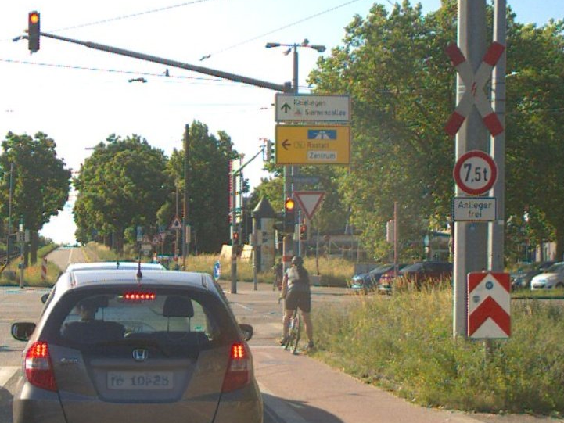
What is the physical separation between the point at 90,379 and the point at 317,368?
11.7 meters

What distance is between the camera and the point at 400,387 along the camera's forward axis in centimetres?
1669

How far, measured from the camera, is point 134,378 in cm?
801

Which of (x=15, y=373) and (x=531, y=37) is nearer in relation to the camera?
(x=15, y=373)

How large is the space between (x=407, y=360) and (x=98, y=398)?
32.0ft

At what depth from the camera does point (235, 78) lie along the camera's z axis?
32.0 meters

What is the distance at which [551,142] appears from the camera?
79054 mm

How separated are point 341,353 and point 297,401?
6.18 m

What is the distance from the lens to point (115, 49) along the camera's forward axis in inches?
1184

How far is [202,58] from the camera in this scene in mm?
26087

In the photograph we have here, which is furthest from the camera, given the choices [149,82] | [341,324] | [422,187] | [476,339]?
[422,187]

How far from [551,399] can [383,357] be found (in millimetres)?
3594

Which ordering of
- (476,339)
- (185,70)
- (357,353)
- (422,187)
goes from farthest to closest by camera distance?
(422,187), (185,70), (357,353), (476,339)

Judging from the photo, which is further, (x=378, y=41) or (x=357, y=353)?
(x=378, y=41)

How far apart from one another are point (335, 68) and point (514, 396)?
219 ft

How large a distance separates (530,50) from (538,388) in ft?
225

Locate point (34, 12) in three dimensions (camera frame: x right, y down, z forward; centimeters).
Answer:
(-564, -434, 2872)

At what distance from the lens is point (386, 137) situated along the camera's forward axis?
78.8m

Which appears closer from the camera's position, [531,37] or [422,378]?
[422,378]

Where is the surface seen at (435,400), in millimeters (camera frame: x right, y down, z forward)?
(1811, 2134, 15124)

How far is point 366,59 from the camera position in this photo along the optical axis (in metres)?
81.1

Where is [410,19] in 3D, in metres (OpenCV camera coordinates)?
(8.00, -11.51, 81.65)

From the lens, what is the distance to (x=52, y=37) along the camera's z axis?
29239mm
